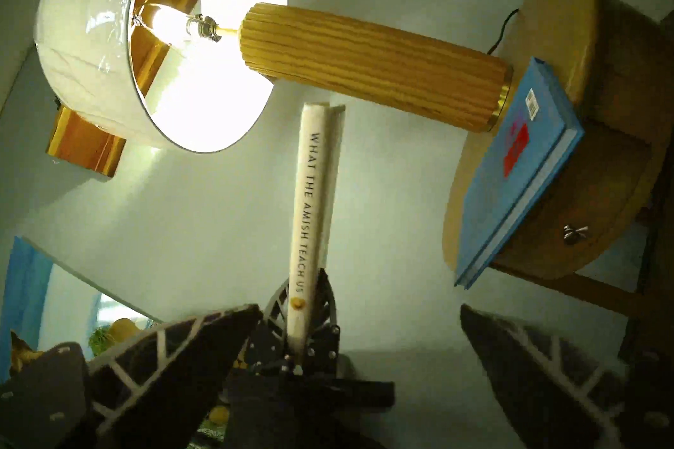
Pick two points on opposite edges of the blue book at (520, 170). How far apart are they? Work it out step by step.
Physical size: about 20.8 cm
Opposite edges: (464, 286), (561, 87)
Apparent size = sqrt((561 - 464)^2 + (286 - 87)^2) = 221 px
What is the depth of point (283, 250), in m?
0.820
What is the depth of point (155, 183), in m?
0.866
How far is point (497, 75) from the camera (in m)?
0.420
